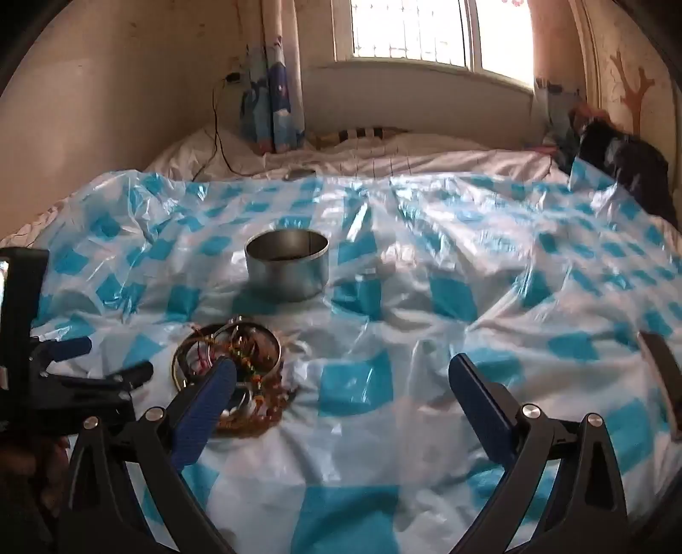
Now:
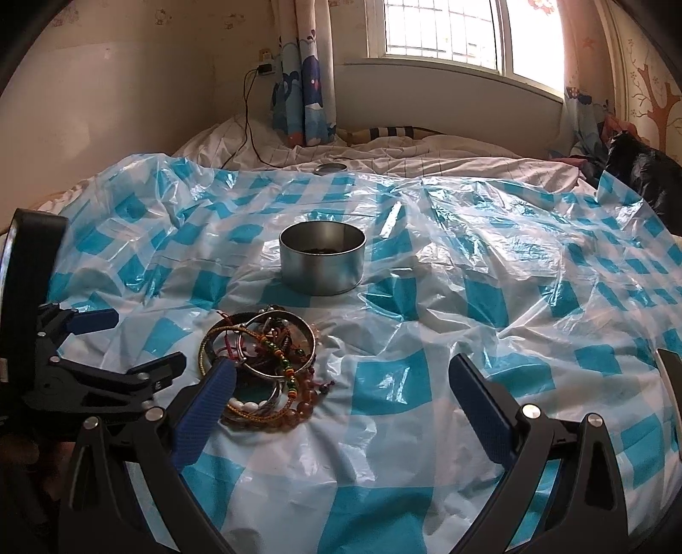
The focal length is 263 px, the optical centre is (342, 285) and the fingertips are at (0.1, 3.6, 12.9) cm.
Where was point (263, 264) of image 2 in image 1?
[232, 275]
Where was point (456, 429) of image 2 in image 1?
[422, 427]
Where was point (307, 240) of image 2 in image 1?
[273, 249]
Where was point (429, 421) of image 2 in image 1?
[392, 420]
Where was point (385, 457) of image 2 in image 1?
[351, 457]
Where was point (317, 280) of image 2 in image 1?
[283, 288]
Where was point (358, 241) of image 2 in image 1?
[321, 247]
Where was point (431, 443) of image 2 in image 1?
[394, 442]
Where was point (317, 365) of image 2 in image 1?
[284, 371]
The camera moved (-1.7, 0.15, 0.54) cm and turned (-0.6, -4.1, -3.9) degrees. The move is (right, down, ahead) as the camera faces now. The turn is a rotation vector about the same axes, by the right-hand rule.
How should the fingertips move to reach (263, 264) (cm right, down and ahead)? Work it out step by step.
Same point in image 1: (232, 275)
Lens distortion: small
With the camera's turn undone = (232, 275) rotated by (0.6, 4.1, 3.9) degrees = (254, 266)
Disparity in x = 254 - 263 = -9 px, too small to triangulate
Depth ≈ 32.2 cm
Right of the camera ≈ -10.0 cm
Down from the camera ≈ -2.8 cm
Offset = (right, down, depth) - fingertips = (-10.0, -2.8, 32.2) - (0.1, 3.6, 12.9) = (-10.1, -6.4, 19.3) cm
Would closing now pinch that exact spot? no
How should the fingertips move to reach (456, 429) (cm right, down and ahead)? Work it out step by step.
Same point in image 1: (422, 427)
Lens distortion: too large to triangulate
Depth ≈ 12.9 cm
Right of the camera ≈ 6.8 cm
Down from the camera ≈ 8.5 cm
Offset = (right, down, depth) - fingertips = (6.8, 8.5, 12.9) - (0.1, 3.6, 12.9) = (6.7, 4.9, 0.0) cm
Would closing now pinch that exact spot? no
